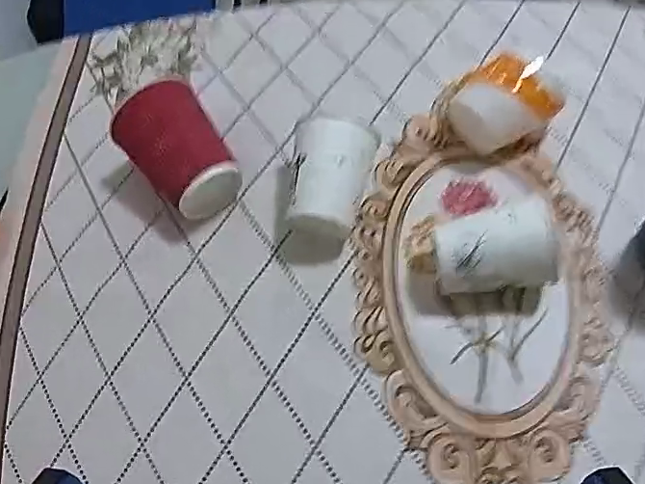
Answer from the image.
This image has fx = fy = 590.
Q: need width of the red cup at pixel (163, 128)
A: A gripper closing on the red cup at pixel (163, 128) needs an opening of about 2.8 in.
Q: the depth at the red cup at pixel (163, 128)?
A: The camera sees the red cup at pixel (163, 128) at a depth of 18.0 in.
Q: is the paper cup at pixel (505, 246) over 1 in wide
Write 1 for yes and 0 for no.
A: 1
Q: Estimate the camera's range to the orange-and-white cup at pixel (500, 102).
A: The z-distance from the camera to the orange-and-white cup at pixel (500, 102) is 18.2 in.
Q: What is the true 3D distance from the red cup at pixel (163, 128) to the paper cup at pixel (505, 246)?
A: In the real scene, the red cup at pixel (163, 128) and the paper cup at pixel (505, 246) are separated by 11.3 in, point to point.
